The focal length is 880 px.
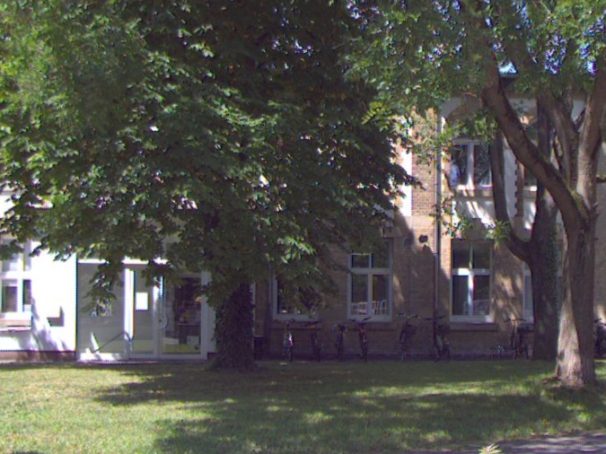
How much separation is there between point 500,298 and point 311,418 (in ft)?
54.4

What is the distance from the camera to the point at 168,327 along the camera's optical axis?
84.3ft

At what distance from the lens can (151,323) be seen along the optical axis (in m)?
22.9

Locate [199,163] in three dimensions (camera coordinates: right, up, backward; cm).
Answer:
(-128, 74, -1116)

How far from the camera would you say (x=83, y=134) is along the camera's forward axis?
11.5m

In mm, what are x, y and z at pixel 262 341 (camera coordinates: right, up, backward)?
(-1110, -3104, -24749)

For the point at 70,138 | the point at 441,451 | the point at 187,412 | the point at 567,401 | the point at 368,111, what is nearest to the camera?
the point at 368,111

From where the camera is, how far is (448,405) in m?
10.3

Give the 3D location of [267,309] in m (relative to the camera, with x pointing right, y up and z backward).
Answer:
(-0.97, -2.29, -24.97)

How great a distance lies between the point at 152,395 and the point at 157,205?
2.48m

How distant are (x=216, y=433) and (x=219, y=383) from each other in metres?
5.10

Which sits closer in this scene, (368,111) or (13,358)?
(368,111)

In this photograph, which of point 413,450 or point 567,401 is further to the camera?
point 567,401

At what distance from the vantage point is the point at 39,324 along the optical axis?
2280 centimetres

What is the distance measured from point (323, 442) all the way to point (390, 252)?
1715cm

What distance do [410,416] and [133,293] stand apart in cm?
1475

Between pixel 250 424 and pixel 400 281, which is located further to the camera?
pixel 400 281

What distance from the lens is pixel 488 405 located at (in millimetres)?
10315

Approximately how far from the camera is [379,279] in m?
30.6

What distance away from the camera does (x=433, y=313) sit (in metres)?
24.7

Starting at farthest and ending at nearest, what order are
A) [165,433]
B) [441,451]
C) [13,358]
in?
[13,358] > [165,433] > [441,451]

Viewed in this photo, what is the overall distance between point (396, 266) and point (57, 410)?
1580cm

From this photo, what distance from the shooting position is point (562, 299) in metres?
12.1
